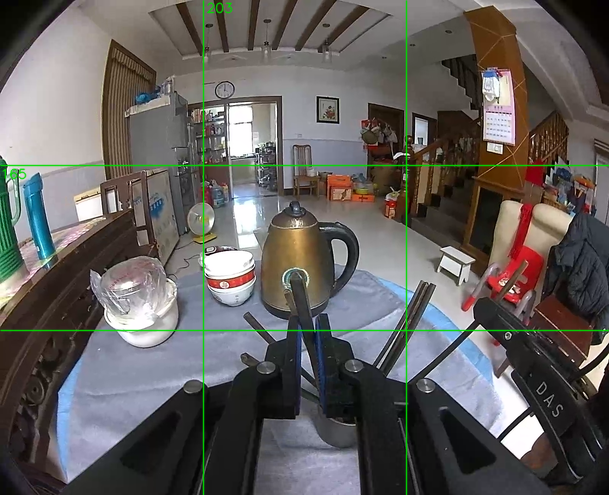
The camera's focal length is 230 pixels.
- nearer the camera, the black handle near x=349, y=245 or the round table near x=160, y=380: the round table
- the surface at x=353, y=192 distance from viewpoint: 408 centimeters
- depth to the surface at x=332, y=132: 412 centimeters
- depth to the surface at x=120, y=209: 115 centimeters
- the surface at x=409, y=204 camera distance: 291 centimeters
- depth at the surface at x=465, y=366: 32 centimeters
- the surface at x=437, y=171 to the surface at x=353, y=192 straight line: 167 centimeters
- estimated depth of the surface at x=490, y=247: 163 centimeters
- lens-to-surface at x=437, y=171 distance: 271 centimeters
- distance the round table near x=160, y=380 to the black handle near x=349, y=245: 46 centimeters
